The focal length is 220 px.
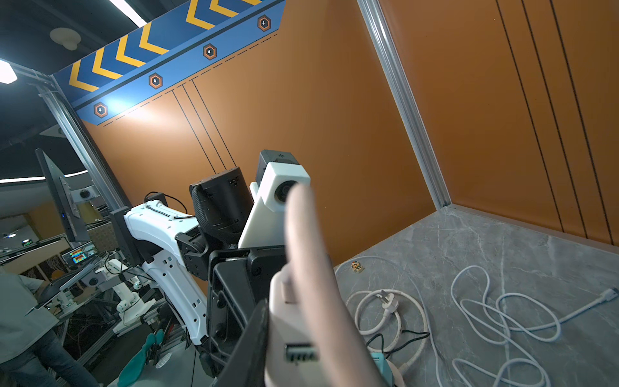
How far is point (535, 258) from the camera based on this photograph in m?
0.433

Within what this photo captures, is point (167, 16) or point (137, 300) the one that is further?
point (137, 300)

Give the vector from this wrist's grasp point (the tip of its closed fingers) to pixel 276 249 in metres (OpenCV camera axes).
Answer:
(-0.022, 0.002, 0.098)

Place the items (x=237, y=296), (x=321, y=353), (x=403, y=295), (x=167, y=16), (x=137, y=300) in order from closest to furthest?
1. (x=321, y=353)
2. (x=237, y=296)
3. (x=403, y=295)
4. (x=167, y=16)
5. (x=137, y=300)

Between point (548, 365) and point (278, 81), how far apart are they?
0.816 m

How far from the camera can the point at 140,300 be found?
121.0cm

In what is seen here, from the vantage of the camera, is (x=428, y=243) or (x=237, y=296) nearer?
(x=237, y=296)

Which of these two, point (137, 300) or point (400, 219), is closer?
point (400, 219)

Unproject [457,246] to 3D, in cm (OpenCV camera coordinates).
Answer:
(40.1, 14.5, 56.0)

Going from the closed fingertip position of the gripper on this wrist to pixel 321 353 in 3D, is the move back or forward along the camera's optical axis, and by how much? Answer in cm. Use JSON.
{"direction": "back", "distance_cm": 2.2}

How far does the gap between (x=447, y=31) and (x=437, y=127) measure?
0.850 ft

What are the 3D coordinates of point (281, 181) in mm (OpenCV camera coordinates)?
(-15, -4, 158)

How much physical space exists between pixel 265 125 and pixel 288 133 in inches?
3.20

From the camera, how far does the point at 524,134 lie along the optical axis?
1.540 ft

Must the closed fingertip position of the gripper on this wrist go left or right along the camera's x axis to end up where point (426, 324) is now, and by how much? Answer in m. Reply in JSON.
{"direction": "right", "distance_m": 0.237}

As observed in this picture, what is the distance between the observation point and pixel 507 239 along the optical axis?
50.6 cm

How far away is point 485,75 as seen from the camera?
1.615 ft

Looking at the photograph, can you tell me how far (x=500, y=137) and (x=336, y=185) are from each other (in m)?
0.451

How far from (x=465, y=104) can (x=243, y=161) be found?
0.669m

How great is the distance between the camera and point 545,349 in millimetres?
307

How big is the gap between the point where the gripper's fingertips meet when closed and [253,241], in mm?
109

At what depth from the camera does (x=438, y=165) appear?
77.3 centimetres

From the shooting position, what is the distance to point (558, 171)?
0.440 m

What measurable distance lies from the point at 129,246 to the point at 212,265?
0.354 m

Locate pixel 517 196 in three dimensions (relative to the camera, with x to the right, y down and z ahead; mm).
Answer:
(544, 23, 547)

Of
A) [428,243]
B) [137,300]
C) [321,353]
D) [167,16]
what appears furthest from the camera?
[137,300]

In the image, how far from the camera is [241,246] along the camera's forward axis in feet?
0.643
